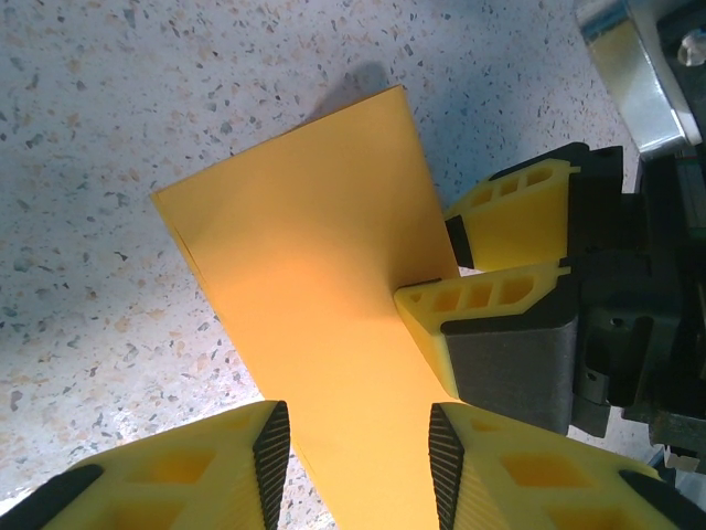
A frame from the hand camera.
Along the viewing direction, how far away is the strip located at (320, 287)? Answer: about 15.4 cm
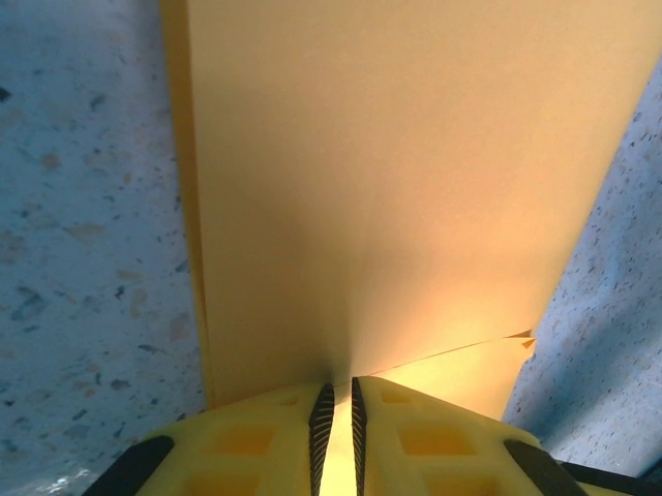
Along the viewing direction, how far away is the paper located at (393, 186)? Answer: about 7.8 cm
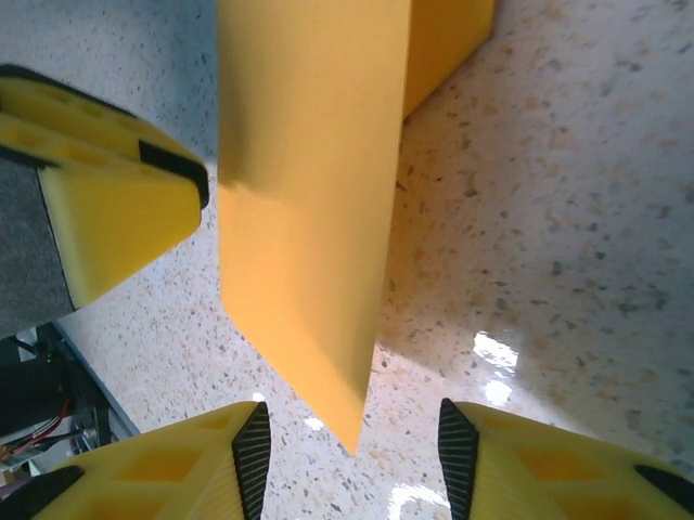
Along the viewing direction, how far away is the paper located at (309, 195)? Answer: about 10.8 cm
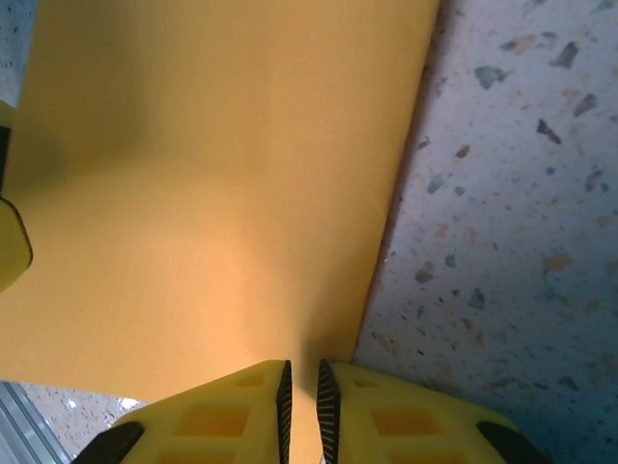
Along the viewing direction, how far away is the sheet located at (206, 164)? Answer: about 9.1 cm
